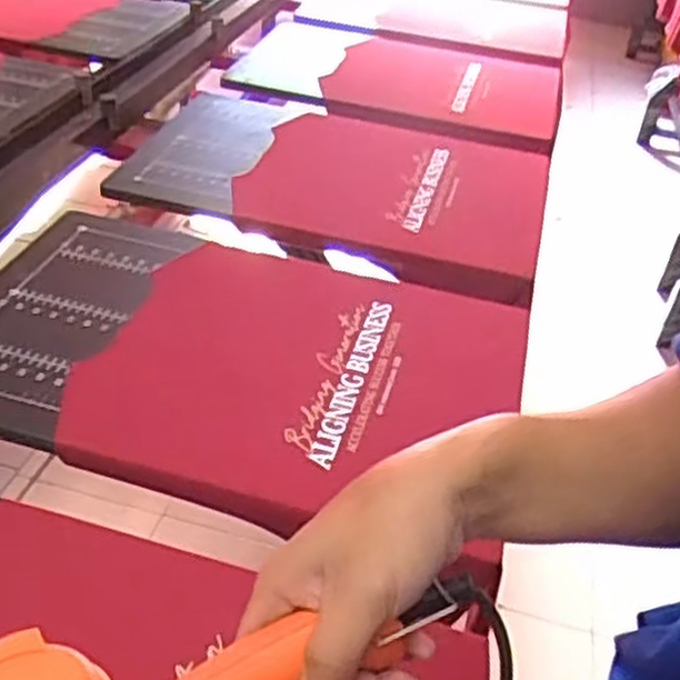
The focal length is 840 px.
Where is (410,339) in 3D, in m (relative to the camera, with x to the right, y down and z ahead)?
(0.080, 0.000, 0.965)

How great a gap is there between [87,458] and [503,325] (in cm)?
51.6

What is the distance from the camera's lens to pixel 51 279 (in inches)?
38.26

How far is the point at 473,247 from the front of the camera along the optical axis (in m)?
1.230

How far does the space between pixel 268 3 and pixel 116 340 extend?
1.425 meters

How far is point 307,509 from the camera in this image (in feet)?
2.397

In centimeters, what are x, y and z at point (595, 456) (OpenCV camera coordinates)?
(12.4, 5.7, 41.2)

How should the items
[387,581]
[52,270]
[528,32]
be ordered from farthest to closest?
[528,32] > [52,270] > [387,581]

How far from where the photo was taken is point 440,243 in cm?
120.0

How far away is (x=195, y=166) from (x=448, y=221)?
0.381 metres

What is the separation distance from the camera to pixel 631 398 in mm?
454

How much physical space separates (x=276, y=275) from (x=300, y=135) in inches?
16.02

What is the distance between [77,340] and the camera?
2.900 feet

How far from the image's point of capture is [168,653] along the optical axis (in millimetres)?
636

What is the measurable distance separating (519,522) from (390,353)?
1.751 ft

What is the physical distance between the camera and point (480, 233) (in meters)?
1.252

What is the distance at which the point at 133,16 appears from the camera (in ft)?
6.098

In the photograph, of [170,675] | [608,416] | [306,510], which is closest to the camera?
[608,416]

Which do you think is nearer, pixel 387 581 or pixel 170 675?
pixel 387 581

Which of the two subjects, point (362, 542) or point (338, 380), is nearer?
point (362, 542)

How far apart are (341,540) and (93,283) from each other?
2.315 feet

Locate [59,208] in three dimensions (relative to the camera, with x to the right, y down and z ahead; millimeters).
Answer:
(-479, -224, 1412)

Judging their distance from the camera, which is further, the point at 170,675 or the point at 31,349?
the point at 31,349
